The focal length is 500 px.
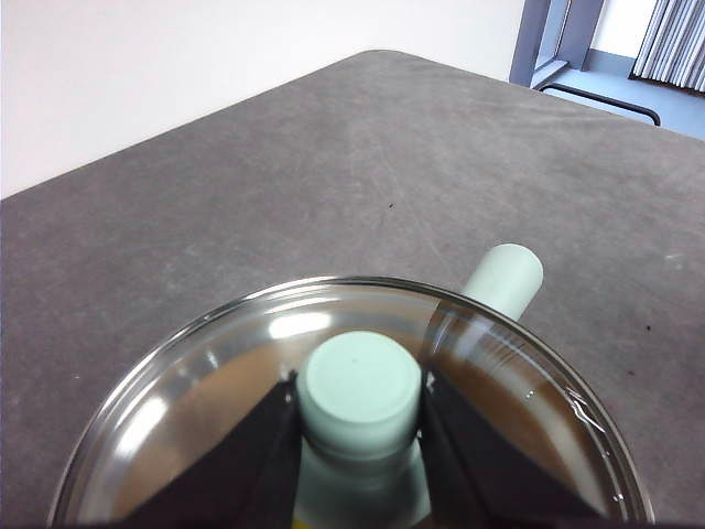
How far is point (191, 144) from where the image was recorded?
22.48 inches

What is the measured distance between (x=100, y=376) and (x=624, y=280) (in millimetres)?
408

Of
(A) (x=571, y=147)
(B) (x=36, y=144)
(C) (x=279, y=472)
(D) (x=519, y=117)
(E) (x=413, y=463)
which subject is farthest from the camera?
(D) (x=519, y=117)

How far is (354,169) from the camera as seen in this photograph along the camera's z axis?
1.783 feet

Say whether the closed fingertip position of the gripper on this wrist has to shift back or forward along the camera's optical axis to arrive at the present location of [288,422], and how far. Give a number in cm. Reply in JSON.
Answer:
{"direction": "back", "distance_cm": 2.9}

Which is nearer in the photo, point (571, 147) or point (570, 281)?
point (570, 281)

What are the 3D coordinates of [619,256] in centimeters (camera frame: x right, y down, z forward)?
(22.9, -0.8, 44.6)

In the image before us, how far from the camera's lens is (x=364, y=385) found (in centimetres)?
11.1

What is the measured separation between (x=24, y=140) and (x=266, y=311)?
16.81 inches

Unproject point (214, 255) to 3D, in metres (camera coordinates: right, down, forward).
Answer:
(-0.125, -0.008, 0.429)

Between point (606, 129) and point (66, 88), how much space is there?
0.612 m

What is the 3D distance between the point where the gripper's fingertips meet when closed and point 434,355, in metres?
0.062

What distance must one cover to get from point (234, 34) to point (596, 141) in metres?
0.457

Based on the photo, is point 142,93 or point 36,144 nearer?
point 36,144

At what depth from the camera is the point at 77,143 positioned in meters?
0.516

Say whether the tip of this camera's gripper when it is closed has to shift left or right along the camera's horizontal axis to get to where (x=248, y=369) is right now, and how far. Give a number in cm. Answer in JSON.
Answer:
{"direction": "left", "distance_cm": 4.1}

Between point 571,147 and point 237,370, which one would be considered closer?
point 237,370

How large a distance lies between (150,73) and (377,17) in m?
0.416

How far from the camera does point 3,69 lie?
43.4 centimetres

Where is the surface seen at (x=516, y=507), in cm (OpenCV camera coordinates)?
(2.1, 3.3, 6.9)

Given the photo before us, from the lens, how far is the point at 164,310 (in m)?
0.379

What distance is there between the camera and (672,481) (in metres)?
0.293

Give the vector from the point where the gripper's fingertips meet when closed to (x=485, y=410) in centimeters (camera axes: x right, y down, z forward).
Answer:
(4.1, 1.9, 4.5)

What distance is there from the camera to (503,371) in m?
0.172

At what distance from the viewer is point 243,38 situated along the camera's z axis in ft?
2.049

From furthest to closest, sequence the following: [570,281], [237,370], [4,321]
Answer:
[570,281] > [4,321] > [237,370]

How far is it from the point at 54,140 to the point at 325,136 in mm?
281
